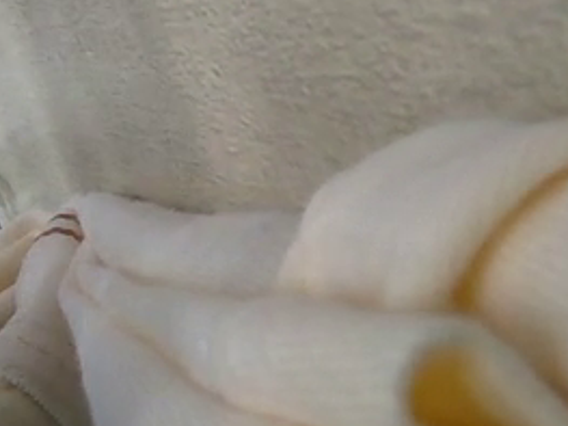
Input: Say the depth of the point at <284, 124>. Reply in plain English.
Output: The camera sees the point at <284, 124> at a depth of 7.8cm.
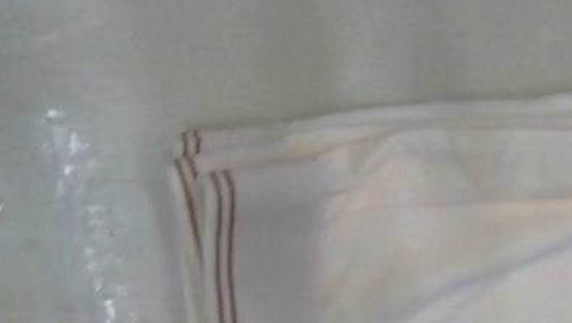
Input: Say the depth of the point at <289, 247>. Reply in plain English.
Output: The camera sees the point at <289, 247> at a depth of 20.2cm.
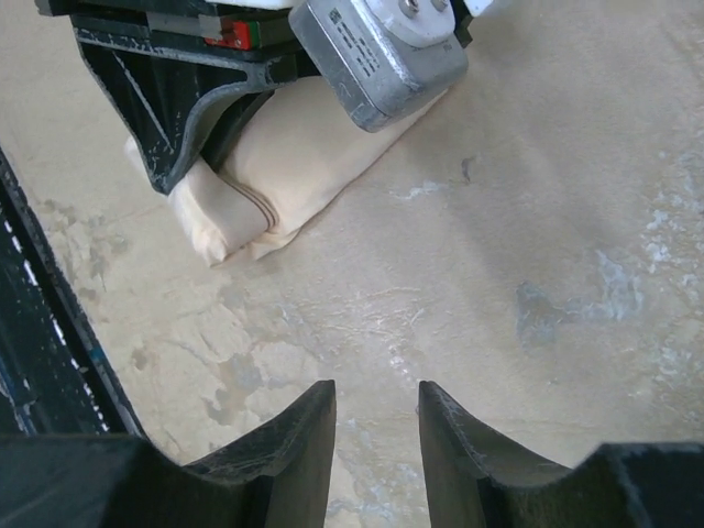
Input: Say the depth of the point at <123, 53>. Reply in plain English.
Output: The camera sees the point at <123, 53> at a depth of 20.6cm.
